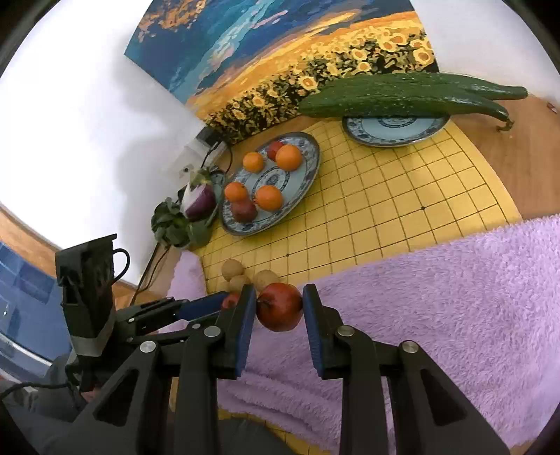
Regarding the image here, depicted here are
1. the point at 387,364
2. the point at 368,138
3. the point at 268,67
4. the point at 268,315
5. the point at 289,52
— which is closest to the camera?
the point at 387,364

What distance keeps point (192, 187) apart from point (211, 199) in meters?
0.05

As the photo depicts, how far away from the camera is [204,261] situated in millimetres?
328

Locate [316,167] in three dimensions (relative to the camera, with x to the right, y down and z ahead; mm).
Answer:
(41, -78, 239)

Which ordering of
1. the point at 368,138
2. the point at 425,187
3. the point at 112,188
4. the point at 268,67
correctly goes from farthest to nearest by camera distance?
1. the point at 112,188
2. the point at 268,67
3. the point at 368,138
4. the point at 425,187

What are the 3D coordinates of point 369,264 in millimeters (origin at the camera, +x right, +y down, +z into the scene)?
(71, 24, 160)

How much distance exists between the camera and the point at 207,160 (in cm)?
51.1

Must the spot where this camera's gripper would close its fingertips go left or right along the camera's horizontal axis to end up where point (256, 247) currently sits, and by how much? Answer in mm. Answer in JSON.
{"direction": "left", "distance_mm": 31}

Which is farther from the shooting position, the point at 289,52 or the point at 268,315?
the point at 289,52

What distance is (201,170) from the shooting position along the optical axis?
0.41 metres

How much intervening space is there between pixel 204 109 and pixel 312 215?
1.250ft

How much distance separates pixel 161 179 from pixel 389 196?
1.666ft

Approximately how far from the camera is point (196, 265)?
32.2 centimetres

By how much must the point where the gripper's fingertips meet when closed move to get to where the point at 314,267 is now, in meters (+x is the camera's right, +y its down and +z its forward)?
(0.031, -0.005, 0.071)

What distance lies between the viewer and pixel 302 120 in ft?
1.18

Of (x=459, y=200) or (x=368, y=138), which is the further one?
(x=368, y=138)

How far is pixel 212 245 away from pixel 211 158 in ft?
0.95

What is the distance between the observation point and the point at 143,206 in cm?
46.8

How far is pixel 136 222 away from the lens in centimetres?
47.1

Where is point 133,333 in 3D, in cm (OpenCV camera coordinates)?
(-13.0, 8.8, 14.2)

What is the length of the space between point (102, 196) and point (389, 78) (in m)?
0.60

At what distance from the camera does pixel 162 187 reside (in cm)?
48.1

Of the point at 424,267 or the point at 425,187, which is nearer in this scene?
the point at 424,267

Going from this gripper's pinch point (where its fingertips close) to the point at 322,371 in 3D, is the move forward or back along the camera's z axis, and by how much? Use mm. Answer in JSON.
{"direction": "back", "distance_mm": 68}

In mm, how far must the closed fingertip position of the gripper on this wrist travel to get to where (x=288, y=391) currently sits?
85

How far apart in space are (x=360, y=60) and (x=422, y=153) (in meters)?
0.19

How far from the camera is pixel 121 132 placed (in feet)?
1.17
